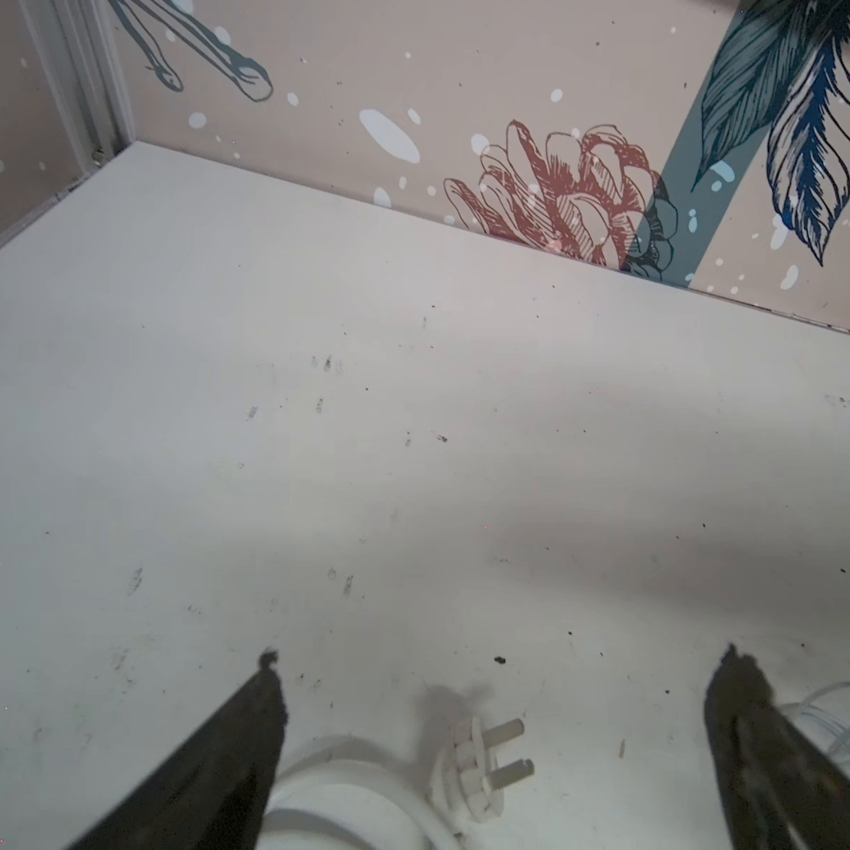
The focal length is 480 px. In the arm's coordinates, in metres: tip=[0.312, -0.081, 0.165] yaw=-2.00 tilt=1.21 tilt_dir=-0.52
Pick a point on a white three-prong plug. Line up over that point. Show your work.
White three-prong plug: at (480, 766)
Going straight down, the gripper lands at: (397, 793)
Gap right in the image: about 0.033 m
Gap up in the image: about 0.007 m
Image right, in the arm's axes = (cos(yaw), sin(yaw)) = (cos(-2.00), sin(-2.00)) = (-0.416, -0.909)
Image up, in the arm's axes = (-sin(yaw), cos(yaw)) = (0.909, -0.416)
Move = gap right * image right + gap up * image up = 0.033 * (-0.416, -0.909) + 0.007 * (0.909, -0.416) = (-0.007, -0.033) m
Goal = tip + move = (0.312, -0.081) + (-0.007, -0.033) = (0.305, -0.114) m
Length of the move = sqrt((-0.007)^2 + (-0.033)^2) = 0.034 m
Lined up before moving (within 0.02 m)? 0.034 >= 0.02, so no
